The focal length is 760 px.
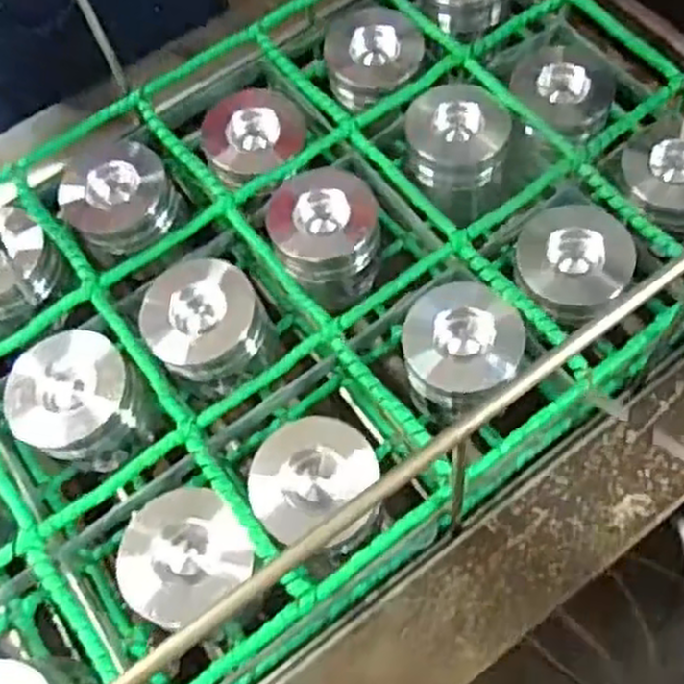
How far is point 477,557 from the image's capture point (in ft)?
1.90

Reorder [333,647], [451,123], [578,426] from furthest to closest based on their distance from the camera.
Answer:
[451,123] → [578,426] → [333,647]

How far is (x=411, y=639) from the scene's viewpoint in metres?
0.56

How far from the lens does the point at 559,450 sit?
607 mm

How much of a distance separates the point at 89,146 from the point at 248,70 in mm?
171

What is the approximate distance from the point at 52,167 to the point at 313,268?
274 millimetres

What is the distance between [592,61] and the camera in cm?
74.9

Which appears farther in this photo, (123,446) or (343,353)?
(123,446)

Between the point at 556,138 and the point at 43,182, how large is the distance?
0.47m

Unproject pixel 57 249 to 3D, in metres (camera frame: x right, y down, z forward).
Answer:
(-0.243, -0.079, 0.673)

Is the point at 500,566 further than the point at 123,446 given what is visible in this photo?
No

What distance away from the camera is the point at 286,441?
1.859ft

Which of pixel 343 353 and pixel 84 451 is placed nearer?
pixel 343 353

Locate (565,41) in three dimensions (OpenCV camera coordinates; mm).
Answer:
(226, -304, 759)

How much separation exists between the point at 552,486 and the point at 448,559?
3.94 inches

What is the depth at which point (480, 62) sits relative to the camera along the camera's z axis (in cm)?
71.9

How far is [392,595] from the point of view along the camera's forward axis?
57.3 cm

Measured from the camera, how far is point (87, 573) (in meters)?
0.64

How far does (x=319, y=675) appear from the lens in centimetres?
55.5

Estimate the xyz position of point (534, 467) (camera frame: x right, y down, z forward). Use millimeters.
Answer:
(155, 101, 605)

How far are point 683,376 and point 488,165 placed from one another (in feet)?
0.82

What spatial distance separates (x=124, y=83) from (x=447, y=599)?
0.54 metres

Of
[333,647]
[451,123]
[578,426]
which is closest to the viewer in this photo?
[333,647]
